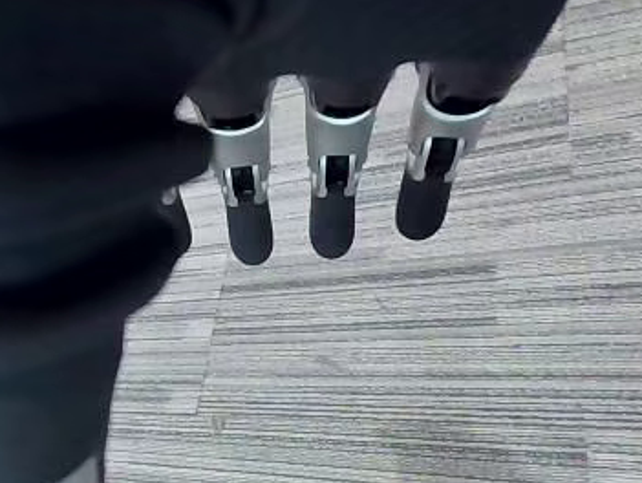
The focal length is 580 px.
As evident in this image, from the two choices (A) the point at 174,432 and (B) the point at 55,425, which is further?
(A) the point at 174,432

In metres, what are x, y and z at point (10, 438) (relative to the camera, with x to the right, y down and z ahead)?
(-0.034, 0.021, 0.057)

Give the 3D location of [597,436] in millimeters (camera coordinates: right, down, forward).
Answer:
(250, 179, 540)

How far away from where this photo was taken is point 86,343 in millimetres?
59

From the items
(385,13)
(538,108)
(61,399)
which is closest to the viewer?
(61,399)

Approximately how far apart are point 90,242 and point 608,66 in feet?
2.54

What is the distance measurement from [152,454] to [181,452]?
4.5cm

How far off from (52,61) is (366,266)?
0.67m

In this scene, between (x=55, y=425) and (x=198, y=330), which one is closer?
(x=55, y=425)

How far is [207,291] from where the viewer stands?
0.78 m

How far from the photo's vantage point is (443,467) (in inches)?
22.23

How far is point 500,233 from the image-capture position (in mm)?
671

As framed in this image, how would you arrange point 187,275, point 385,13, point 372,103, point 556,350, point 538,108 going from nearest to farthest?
point 385,13, point 372,103, point 556,350, point 538,108, point 187,275

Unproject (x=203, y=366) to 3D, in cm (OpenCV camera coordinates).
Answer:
(-15.1, 16.1, 72.1)

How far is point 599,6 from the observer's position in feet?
2.55

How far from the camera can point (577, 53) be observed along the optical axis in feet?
2.47

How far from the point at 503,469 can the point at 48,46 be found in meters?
0.58

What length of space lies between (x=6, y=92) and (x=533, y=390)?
1.964ft

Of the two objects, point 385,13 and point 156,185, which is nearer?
point 156,185

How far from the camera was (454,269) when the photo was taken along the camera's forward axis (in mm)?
667

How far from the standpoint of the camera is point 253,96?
0.438 feet

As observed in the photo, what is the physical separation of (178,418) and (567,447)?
1.433ft

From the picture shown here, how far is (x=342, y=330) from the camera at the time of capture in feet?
2.22
